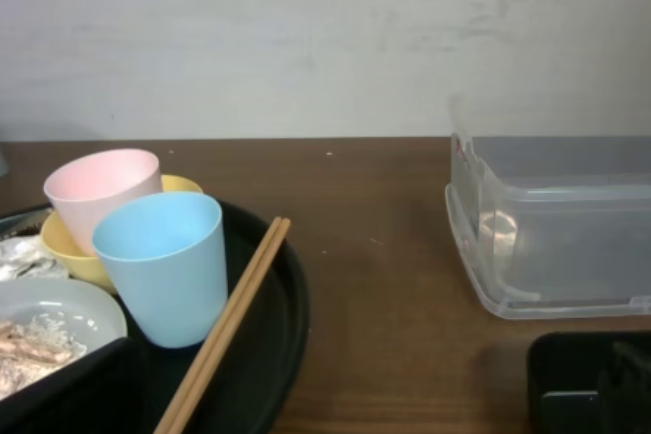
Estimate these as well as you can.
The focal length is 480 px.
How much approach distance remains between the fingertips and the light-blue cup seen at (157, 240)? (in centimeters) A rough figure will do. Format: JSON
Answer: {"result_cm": 21}
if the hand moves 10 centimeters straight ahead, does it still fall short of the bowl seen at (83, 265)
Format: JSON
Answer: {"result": true}
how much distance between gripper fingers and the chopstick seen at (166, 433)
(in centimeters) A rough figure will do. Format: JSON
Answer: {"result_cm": 21}
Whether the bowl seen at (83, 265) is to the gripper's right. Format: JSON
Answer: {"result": false}
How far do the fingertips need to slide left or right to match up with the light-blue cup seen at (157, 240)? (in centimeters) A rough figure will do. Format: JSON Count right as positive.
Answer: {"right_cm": -15}
